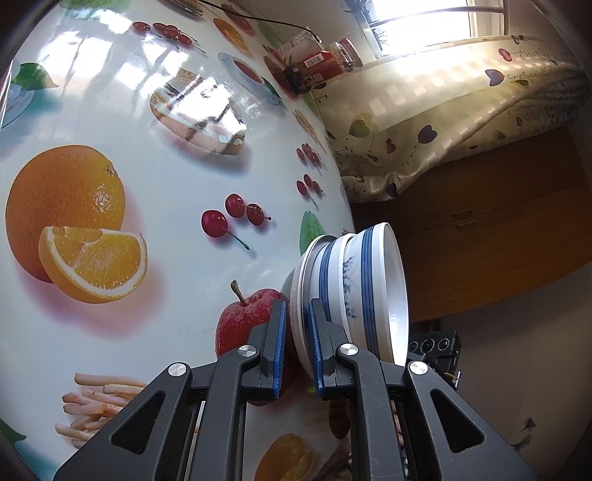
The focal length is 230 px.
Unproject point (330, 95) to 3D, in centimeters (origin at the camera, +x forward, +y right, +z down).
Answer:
(48.5, 9.2, -39.3)

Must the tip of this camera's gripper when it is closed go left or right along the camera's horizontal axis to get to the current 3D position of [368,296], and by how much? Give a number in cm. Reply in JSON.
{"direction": "right", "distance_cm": 3.8}

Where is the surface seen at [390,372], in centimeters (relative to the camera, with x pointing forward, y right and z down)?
(7.0, 3.6, 4.6)

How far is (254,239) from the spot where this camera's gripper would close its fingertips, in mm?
61

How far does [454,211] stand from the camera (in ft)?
2.67

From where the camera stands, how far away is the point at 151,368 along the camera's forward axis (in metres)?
0.08

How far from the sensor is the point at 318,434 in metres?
0.16

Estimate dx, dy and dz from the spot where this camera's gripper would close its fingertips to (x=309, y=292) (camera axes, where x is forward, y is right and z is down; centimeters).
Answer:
(0.5, 0.9, -0.8)

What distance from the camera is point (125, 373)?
0.07m

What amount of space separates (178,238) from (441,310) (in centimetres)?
106.6

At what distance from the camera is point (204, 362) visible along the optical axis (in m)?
0.10

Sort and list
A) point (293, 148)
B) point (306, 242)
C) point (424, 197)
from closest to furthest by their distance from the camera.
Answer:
point (306, 242)
point (293, 148)
point (424, 197)

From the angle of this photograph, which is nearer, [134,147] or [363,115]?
[134,147]

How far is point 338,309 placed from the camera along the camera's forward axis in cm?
11.4

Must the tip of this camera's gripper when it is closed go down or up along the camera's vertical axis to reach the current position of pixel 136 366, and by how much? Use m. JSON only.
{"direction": "down", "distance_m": 0.018}

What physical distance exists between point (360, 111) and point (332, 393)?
0.59m

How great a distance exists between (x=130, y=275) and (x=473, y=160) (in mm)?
1191

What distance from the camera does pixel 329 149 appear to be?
389 mm

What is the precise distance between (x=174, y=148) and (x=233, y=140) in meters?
0.06

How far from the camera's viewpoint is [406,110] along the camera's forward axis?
43.9cm

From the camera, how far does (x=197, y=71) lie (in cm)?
14.3

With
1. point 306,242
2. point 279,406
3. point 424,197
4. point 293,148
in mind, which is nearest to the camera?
point 279,406

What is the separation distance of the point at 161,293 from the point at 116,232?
37mm

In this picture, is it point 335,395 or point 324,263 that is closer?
point 335,395

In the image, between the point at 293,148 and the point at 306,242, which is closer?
the point at 306,242

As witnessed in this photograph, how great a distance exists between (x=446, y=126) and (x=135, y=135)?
2.219 ft

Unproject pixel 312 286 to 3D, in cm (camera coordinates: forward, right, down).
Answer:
(13.5, 1.1, 2.3)
